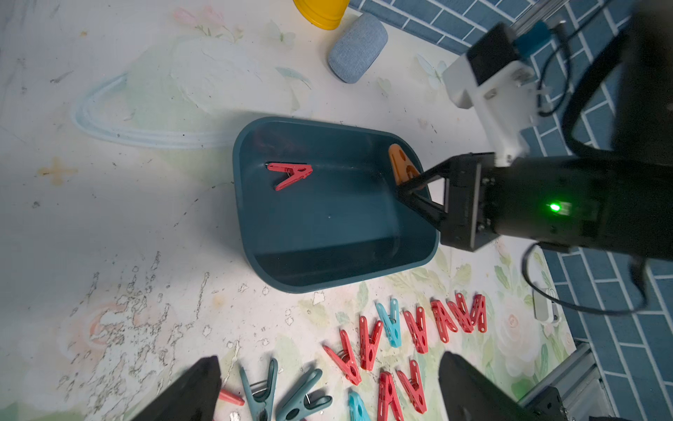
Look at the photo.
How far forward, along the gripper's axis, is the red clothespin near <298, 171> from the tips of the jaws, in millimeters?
228mm.
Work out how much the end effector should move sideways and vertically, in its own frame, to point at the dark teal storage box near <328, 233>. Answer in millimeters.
1mm to the left; 58mm down.
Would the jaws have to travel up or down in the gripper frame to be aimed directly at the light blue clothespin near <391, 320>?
Down.
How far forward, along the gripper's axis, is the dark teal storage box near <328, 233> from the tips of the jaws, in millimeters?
203mm.
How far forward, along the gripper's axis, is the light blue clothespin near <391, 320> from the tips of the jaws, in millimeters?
164mm.
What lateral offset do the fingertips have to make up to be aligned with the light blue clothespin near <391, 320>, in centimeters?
8.3cm to the right.
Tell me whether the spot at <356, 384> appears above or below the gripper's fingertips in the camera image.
Below.
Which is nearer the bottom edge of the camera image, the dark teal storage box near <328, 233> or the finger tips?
The finger tips.
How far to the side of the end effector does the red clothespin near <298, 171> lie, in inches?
1.5in to the left.
